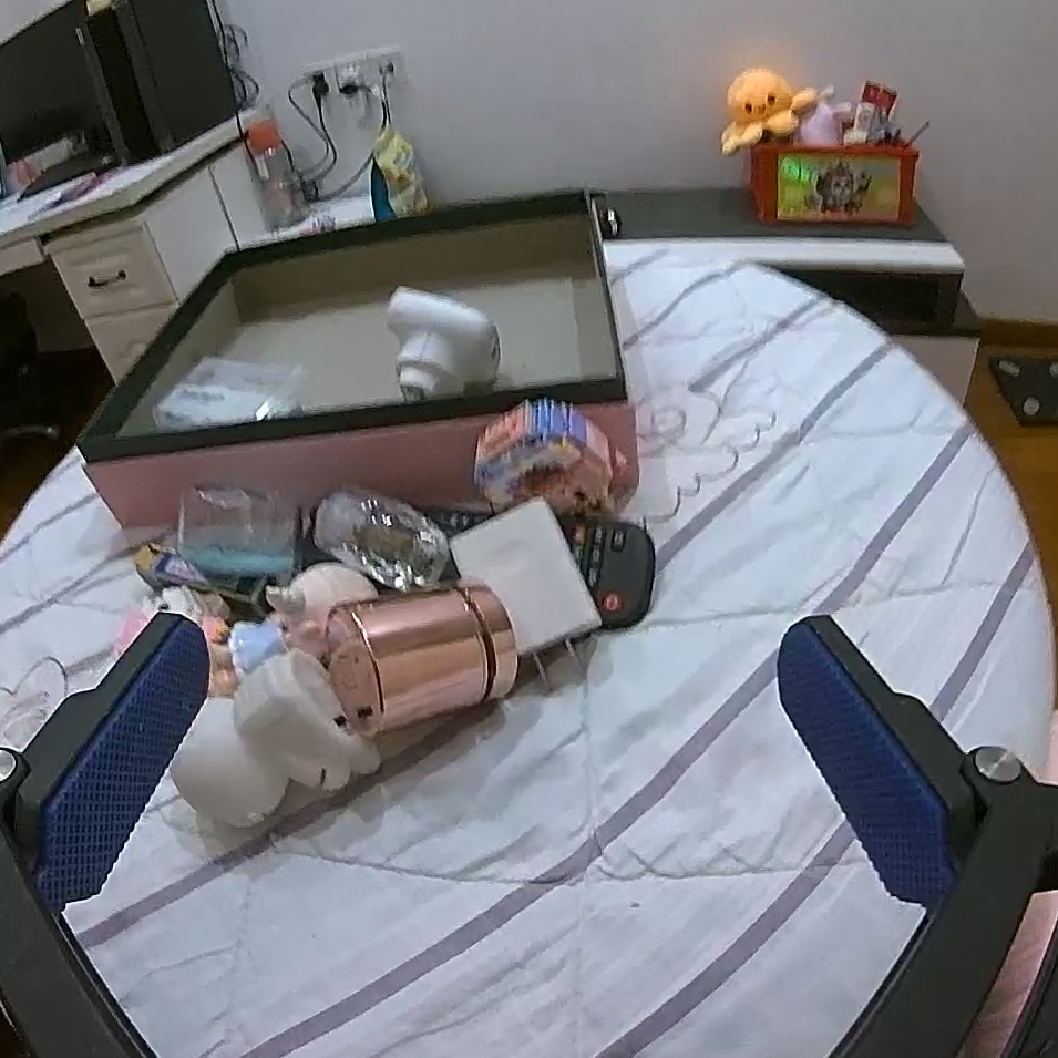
### Tell me the distance from the camera to the orange plush. A rough figure will do.
Roughly 108 centimetres.

### Tell me the distance between the storage box located at 308,301 and the orange plush located at 763,105. A rough figure will do.
Roughly 100 centimetres.

### Work out how long the rose-gold cylinder is. A rough figure will do.
Roughly 6 centimetres.

### Between the storage box located at 308,301 and the rose-gold cylinder, which is further from where the shot was taken?
The storage box.

